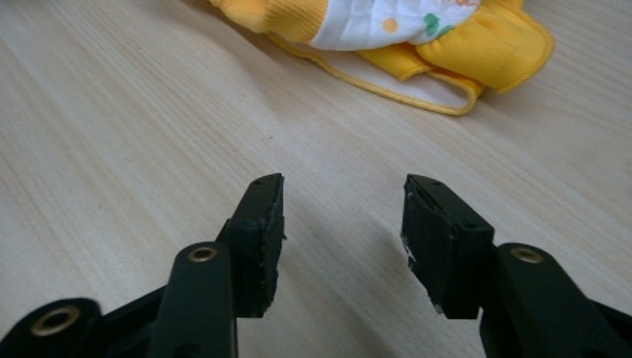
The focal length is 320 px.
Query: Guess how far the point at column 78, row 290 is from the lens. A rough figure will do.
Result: Its depth is about 4 in.
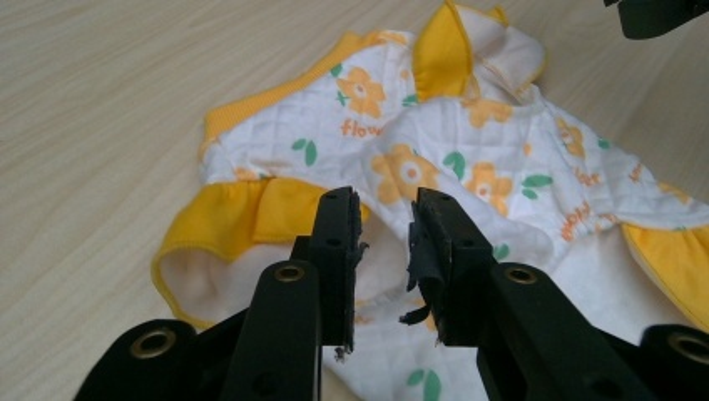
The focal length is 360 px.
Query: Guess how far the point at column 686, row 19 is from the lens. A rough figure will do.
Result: Its depth is about 5 in.
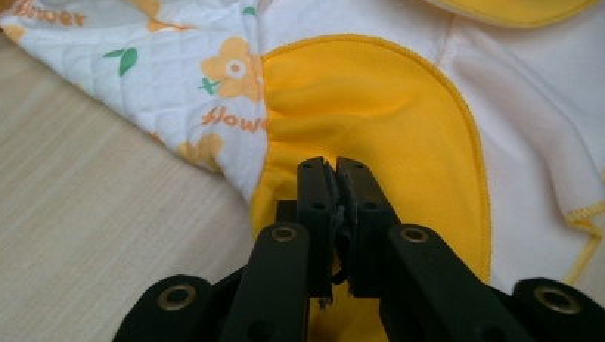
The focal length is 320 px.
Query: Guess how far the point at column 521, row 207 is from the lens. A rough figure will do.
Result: Its depth is about 4 in.
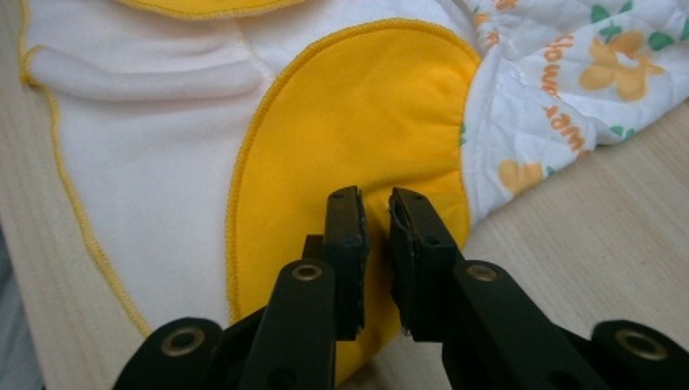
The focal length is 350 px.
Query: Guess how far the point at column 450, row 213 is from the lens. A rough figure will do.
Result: Its depth is about 4 in.
